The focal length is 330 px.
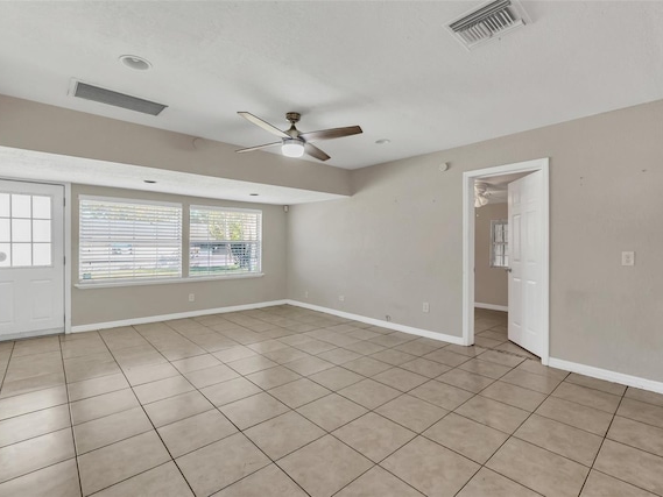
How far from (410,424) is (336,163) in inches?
152

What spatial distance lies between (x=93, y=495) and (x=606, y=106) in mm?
4695

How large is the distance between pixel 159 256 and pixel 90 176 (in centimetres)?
176

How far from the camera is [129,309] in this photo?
5.31 m

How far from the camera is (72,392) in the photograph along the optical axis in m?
2.92

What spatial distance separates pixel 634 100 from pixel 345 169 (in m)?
3.64

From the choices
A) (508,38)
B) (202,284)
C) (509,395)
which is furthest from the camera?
(202,284)

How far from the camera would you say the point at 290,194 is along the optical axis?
5626 mm

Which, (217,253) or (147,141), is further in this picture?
(217,253)

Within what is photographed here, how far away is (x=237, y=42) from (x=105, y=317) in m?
4.75

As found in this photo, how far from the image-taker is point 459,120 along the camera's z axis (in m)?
3.33

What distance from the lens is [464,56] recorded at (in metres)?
2.20

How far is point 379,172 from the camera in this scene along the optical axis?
17.1 ft

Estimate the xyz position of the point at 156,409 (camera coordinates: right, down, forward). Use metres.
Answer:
(-1.38, 1.27, 2.64)

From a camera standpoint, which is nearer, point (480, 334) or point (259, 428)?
point (259, 428)

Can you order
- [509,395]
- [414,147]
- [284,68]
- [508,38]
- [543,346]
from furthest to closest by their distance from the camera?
[414,147] > [543,346] > [509,395] > [284,68] > [508,38]

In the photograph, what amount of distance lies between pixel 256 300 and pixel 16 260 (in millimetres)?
3661

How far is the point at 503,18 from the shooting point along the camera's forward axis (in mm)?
1825

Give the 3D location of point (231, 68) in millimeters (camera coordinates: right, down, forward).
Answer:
(-719, -1300, 2393)

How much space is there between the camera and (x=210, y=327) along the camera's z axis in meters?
5.19

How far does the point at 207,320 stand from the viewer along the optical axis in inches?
222

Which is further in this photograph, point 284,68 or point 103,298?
point 103,298

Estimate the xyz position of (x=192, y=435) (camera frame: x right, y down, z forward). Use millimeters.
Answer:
(-940, 1275, 2264)
